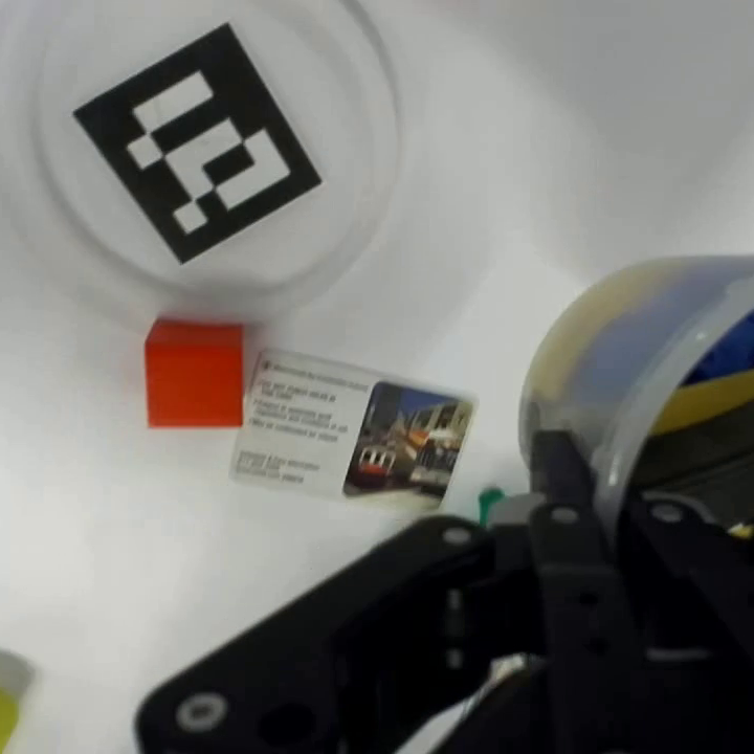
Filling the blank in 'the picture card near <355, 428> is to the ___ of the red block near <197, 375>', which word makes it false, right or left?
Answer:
left
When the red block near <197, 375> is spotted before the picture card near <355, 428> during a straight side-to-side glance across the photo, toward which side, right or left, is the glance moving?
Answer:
right
